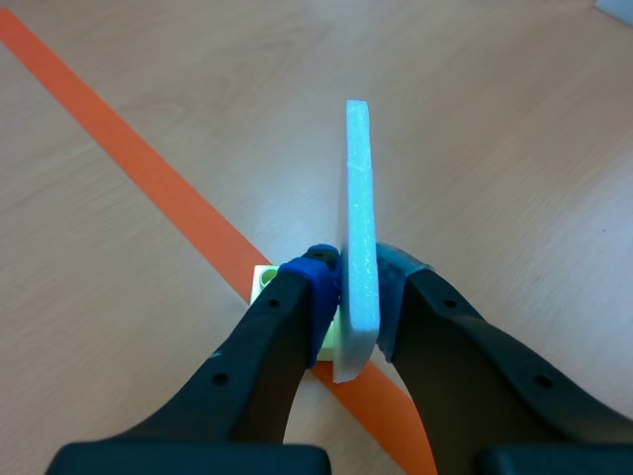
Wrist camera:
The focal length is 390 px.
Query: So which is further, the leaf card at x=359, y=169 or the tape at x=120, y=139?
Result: tape
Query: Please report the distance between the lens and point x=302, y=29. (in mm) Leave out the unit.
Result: 235
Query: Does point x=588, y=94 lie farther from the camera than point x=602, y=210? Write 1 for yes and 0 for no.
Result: 1
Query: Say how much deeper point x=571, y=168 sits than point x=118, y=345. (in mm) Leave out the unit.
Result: 30
